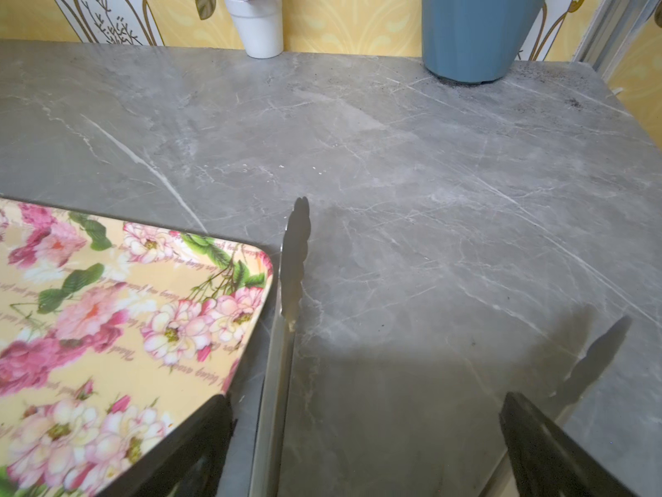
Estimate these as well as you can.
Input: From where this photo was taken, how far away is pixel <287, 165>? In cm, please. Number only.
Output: 26.8
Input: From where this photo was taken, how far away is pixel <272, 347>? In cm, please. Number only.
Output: 16.6
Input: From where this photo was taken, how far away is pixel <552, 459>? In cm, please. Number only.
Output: 6.2
